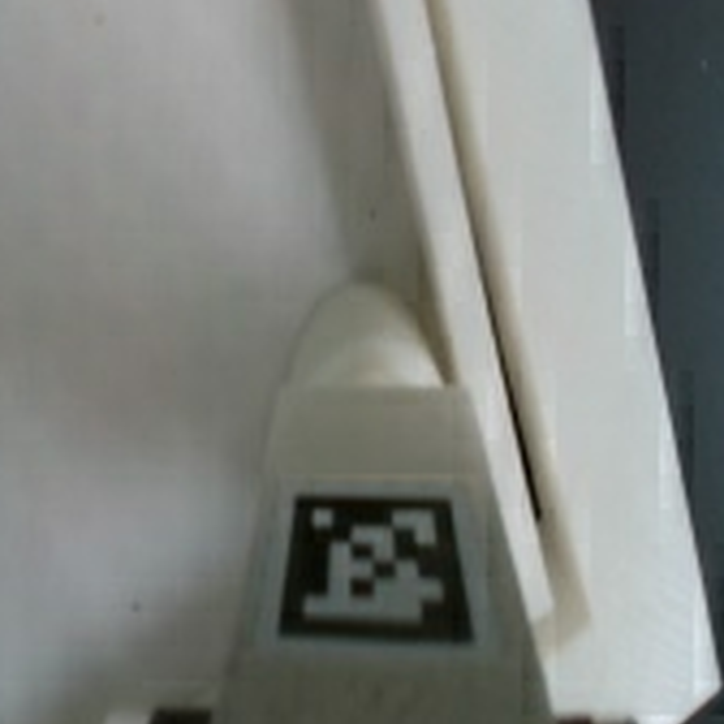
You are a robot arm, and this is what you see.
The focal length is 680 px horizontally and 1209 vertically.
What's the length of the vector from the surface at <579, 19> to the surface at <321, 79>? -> approximately 0.049 meters
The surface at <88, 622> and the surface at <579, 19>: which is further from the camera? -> the surface at <88, 622>
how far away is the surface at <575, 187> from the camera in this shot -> approximately 0.115 meters
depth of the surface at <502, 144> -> approximately 0.113 meters
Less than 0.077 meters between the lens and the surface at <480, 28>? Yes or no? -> no
